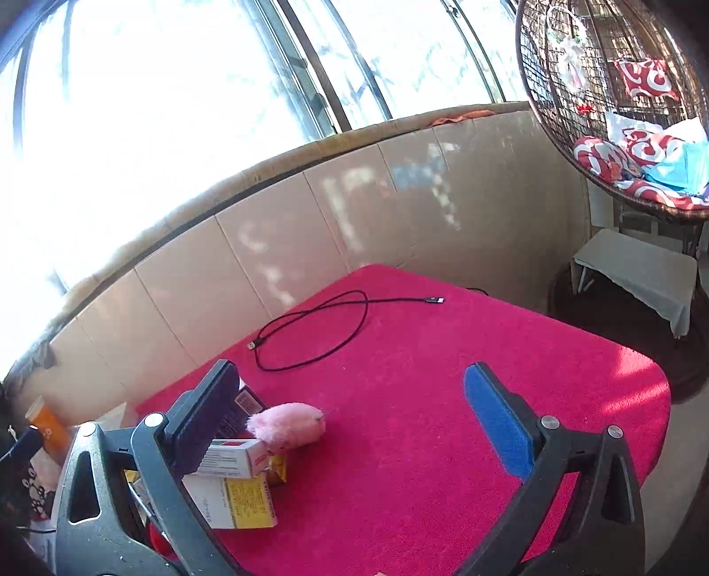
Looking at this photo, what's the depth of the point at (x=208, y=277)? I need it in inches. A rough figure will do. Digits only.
19

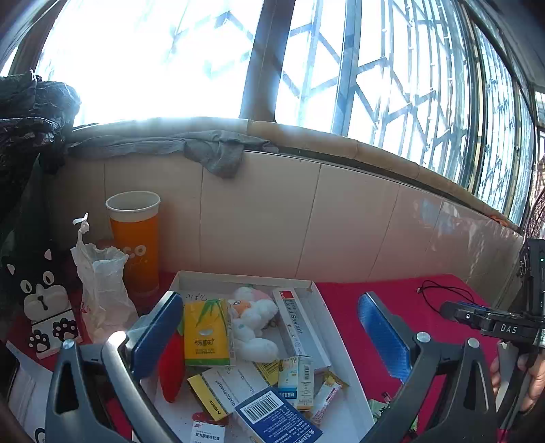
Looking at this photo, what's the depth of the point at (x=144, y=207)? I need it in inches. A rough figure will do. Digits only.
12

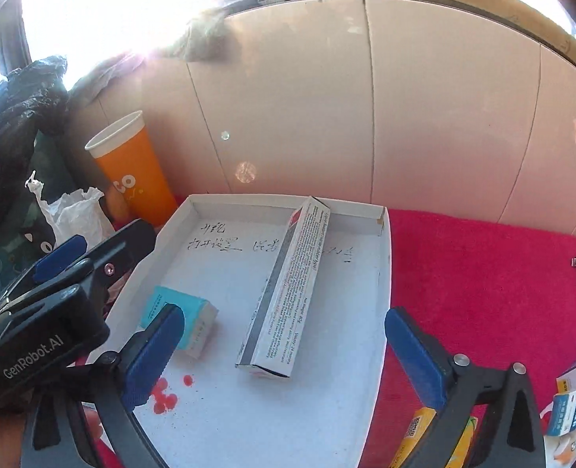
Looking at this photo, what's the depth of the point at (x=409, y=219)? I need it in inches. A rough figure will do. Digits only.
11

